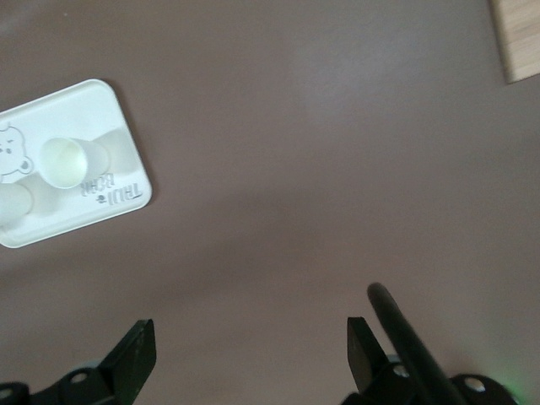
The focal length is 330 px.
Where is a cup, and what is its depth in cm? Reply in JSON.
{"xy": [70, 162], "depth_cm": 51.8}
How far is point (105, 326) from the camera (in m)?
0.618
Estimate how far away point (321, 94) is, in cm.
51.0
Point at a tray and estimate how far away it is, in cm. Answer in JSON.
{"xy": [83, 111], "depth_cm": 53.4}
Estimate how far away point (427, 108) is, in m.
0.504
